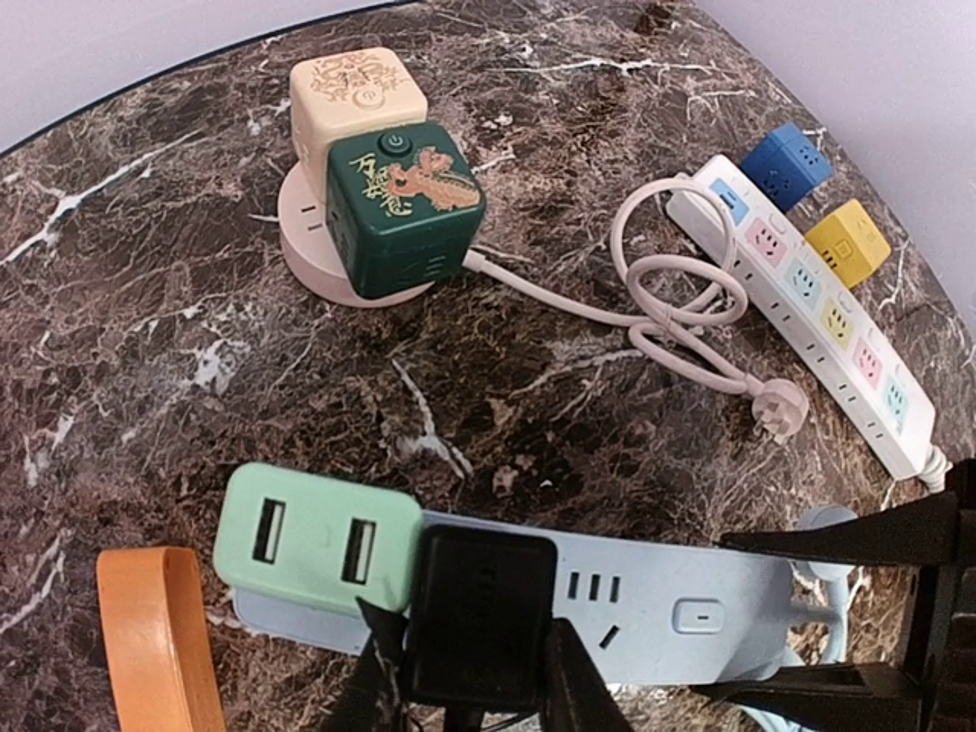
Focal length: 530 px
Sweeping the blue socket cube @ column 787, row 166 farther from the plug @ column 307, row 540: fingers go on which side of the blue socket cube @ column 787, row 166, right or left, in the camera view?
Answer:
left
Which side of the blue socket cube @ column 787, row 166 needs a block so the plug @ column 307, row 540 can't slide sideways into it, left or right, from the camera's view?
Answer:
left
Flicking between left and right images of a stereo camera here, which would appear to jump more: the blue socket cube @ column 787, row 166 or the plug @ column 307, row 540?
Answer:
the plug
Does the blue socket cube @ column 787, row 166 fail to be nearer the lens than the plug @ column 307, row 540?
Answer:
yes
